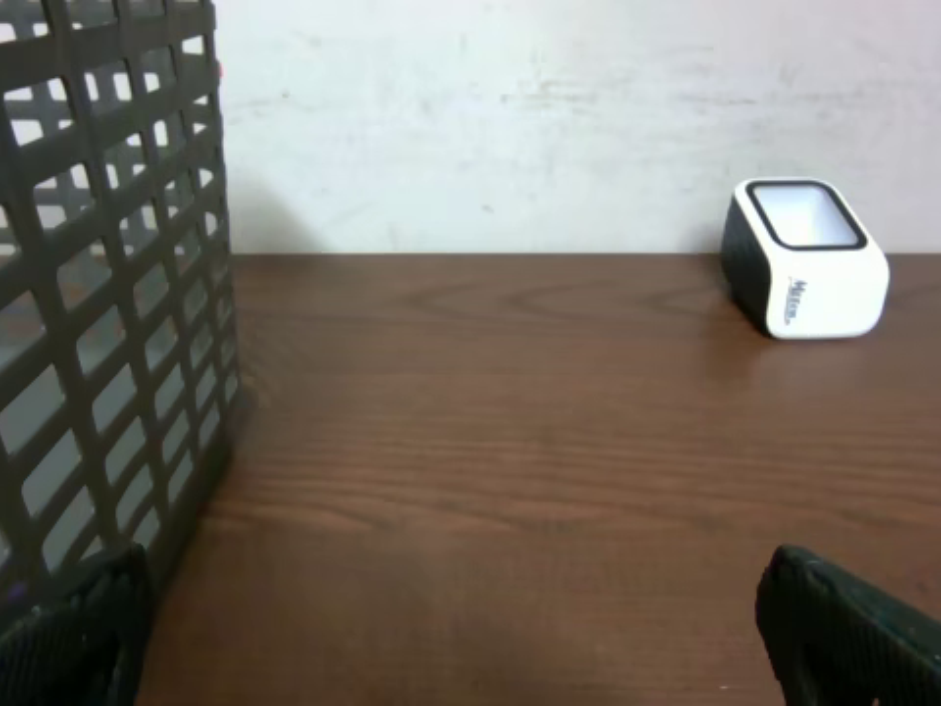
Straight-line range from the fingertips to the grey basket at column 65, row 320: 153 mm.
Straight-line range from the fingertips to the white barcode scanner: 438 mm.
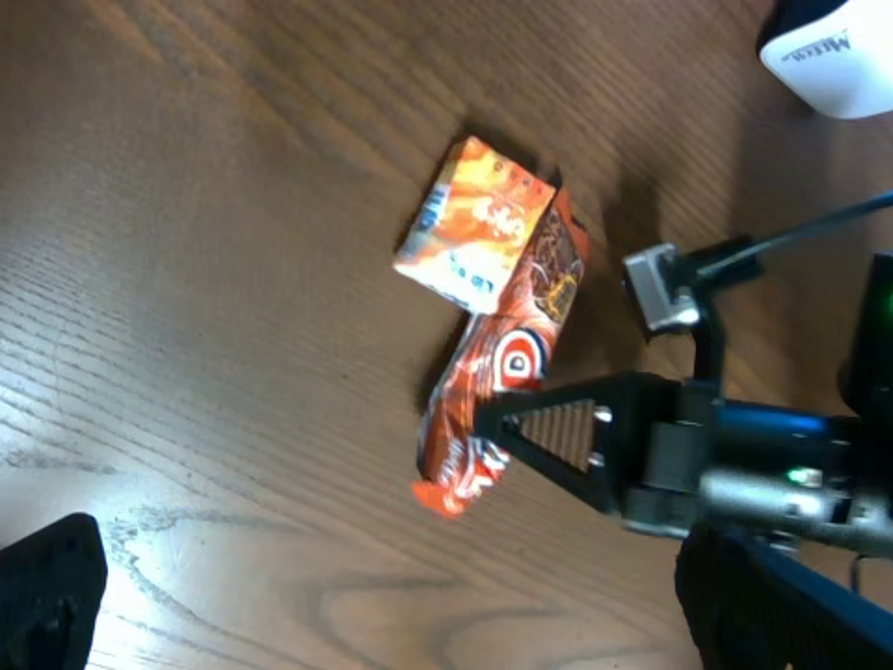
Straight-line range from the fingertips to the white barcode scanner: 386 mm.
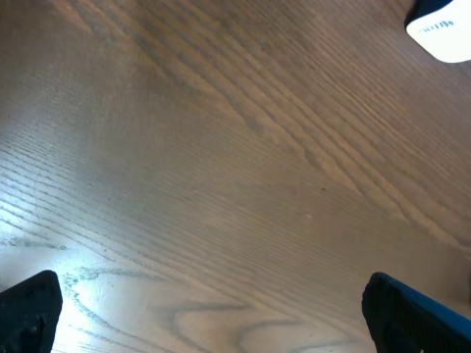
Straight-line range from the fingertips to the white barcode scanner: 386 mm.
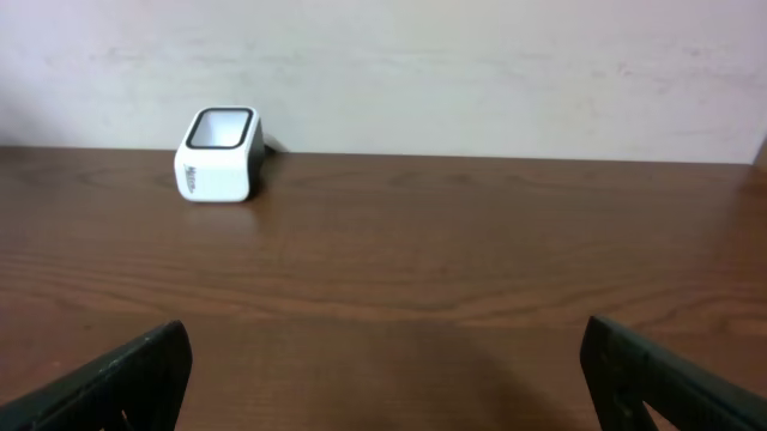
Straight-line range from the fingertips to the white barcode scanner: 419 mm.
